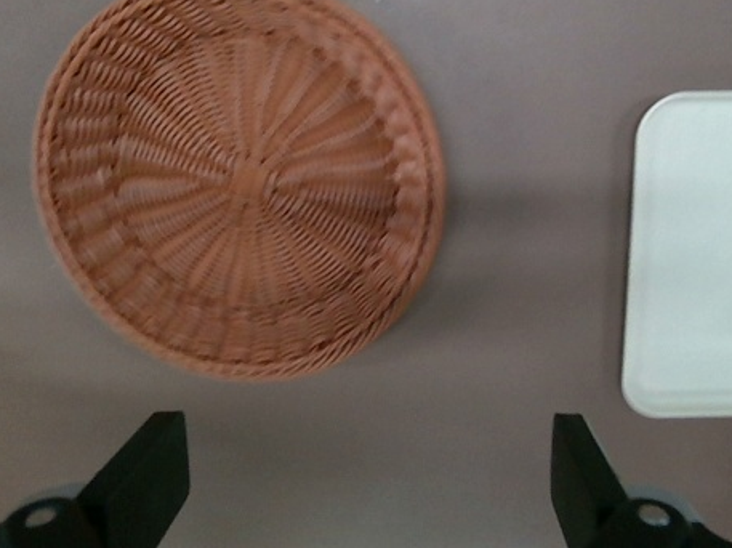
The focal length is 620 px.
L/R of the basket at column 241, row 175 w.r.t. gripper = left
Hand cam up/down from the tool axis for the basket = up
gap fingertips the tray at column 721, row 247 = 0.412 m
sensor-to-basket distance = 0.476 m
